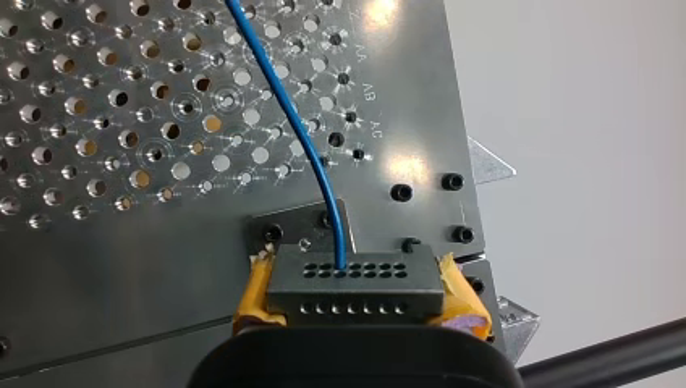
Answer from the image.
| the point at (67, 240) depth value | 23.7 centimetres |
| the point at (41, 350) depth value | 23.9 centimetres |
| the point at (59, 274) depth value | 23.8 centimetres |
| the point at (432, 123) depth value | 26.4 centimetres |
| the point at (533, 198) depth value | 30.5 centimetres |
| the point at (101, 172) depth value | 23.7 centimetres |
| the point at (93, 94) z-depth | 23.4 centimetres |
